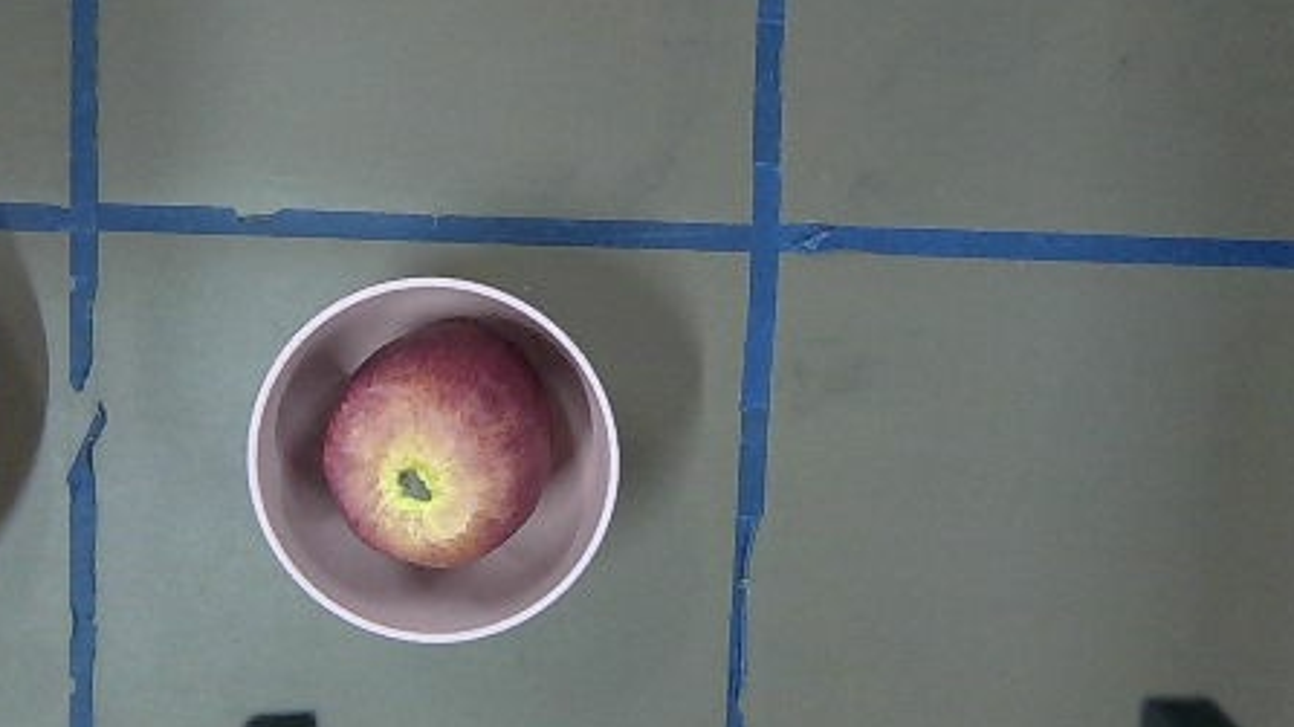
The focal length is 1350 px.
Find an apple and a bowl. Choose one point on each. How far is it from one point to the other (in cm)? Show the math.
Apple: pixel (438, 430), depth ≈ 41.9 cm
Bowl: pixel (395, 598), depth ≈ 45.0 cm
Offset across the image ≈ 6.3 cm
Depth offset = 45.0 − 41.9 = 3.1 cm
Distance = √(offset across the image² + depth offset²) = √(6.3² + 3.1²) = 7.0 cm
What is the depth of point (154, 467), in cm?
48.7
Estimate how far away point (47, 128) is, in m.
0.476
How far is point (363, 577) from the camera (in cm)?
45.1
